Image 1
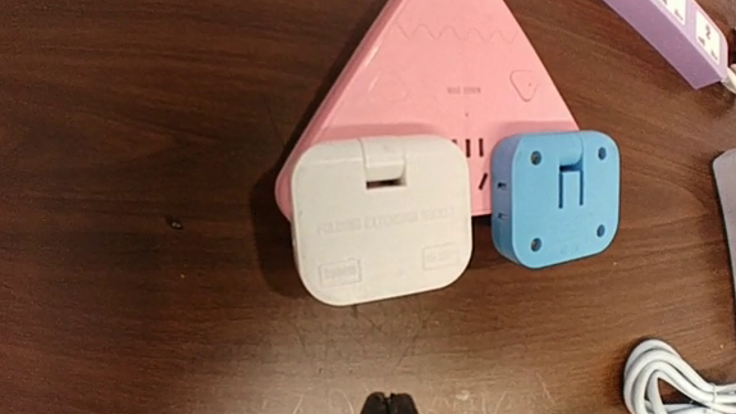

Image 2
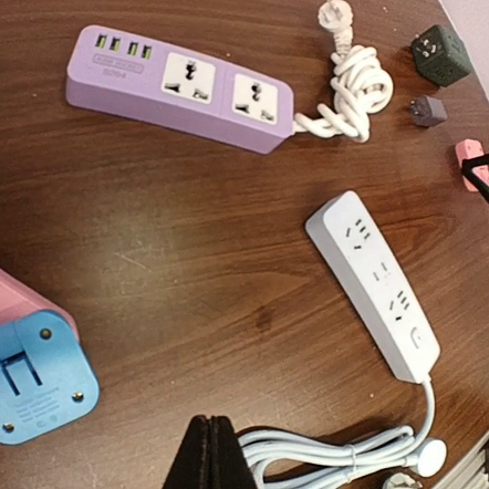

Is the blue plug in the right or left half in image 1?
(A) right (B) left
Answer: A
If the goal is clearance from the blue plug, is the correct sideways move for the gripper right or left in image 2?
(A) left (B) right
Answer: B
